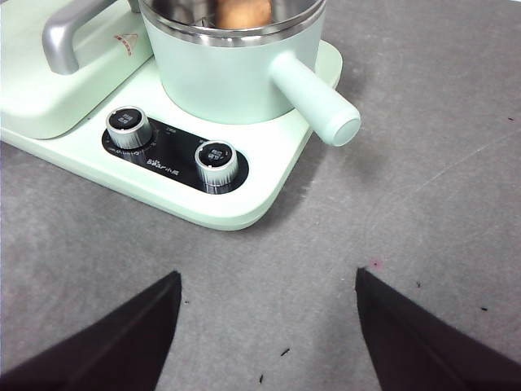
Were the photo reflected across its horizontal midline, where would the griddle handle at [69, 18] end up, right or left? -> Left
Which direction, right or left, must x grow across the image so that the orange-brown potato at [236, 14] gets a smaller x than the griddle handle at [69, 18]? -> Left
